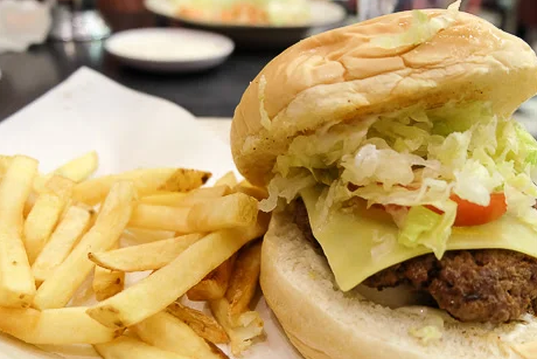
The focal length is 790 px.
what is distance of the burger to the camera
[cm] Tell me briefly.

Approximately 26.3 centimetres.

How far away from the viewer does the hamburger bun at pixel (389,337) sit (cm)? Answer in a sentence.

Its depth is about 25.8 centimetres.

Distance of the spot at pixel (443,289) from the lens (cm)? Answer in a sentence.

I'd estimate 25.8 centimetres.

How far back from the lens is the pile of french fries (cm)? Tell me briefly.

Roughly 29.1 centimetres from the viewpoint.

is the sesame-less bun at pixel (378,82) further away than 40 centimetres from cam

no

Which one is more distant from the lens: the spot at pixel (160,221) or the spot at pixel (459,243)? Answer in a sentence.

The spot at pixel (160,221), it's more distant.

